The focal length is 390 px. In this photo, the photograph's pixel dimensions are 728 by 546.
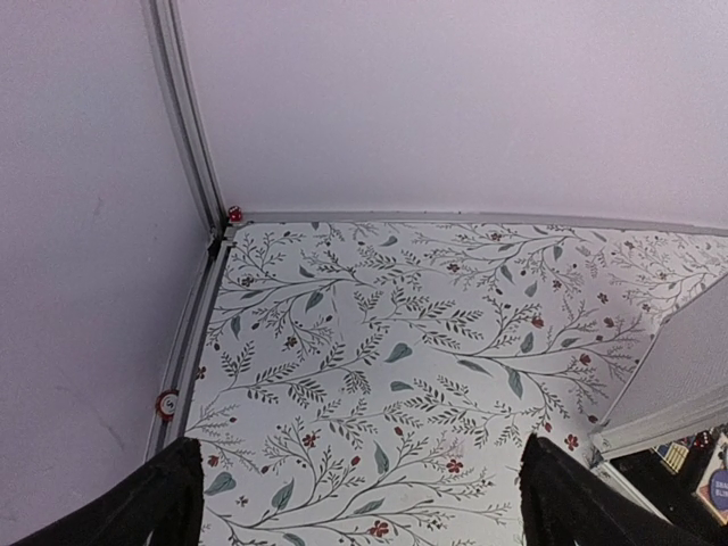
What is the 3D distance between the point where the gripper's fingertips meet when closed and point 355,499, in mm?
260

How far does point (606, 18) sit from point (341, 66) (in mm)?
337

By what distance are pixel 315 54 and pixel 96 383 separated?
421 mm

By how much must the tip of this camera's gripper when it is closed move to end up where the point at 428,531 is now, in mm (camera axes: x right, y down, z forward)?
(59, 178, 187)

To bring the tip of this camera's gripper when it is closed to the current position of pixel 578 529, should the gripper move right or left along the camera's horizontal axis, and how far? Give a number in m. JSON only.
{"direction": "right", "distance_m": 0.045}

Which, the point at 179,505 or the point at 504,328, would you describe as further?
the point at 504,328

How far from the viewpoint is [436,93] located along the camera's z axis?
17.30 inches

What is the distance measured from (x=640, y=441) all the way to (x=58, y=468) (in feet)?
1.554

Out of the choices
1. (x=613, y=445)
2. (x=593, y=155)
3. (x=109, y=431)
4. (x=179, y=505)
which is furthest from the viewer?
(x=593, y=155)

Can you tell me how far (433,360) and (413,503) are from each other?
152 millimetres

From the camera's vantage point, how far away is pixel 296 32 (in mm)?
381

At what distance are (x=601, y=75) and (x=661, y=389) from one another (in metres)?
0.390

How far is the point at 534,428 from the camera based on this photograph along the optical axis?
13.41 inches

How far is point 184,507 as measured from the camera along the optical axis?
8.0 cm

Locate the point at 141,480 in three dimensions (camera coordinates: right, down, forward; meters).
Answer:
(-0.048, 0.047, 0.067)

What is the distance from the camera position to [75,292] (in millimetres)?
273

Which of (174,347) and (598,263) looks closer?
(174,347)

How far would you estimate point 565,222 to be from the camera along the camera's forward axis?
1.795ft

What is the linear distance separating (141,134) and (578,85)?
535 mm

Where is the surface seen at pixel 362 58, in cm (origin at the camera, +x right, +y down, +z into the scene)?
(0.2, -24.4, 40.8)

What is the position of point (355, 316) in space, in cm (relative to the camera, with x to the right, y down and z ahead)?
(-0.6, 5.5, 43.6)

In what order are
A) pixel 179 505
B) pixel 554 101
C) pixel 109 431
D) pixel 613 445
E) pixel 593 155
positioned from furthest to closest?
1. pixel 593 155
2. pixel 554 101
3. pixel 109 431
4. pixel 613 445
5. pixel 179 505

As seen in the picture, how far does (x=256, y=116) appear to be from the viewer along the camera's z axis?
46.2 centimetres

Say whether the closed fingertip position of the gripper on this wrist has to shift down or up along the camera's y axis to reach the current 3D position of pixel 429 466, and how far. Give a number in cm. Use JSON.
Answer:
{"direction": "down", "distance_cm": 13.2}

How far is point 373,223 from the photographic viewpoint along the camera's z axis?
1.768ft

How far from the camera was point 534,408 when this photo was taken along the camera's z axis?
1.164 ft

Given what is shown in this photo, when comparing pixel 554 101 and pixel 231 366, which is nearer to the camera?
pixel 231 366
